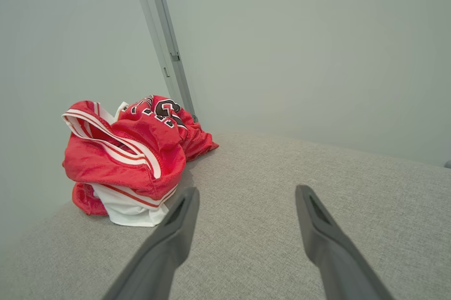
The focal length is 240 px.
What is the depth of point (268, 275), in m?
0.21
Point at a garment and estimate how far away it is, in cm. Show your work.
Position in the image: (131, 149)
Edge pixels: (81, 208), (165, 98)
Size in the image = √((165 - 81)² + (208 - 98)²) = 138 px
True size ≈ 21.8 cm
Depth = focal length × true size / size in the image = 240 × 21.8 / 138 = 37.9 cm
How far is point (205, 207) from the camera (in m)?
0.30
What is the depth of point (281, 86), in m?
0.75
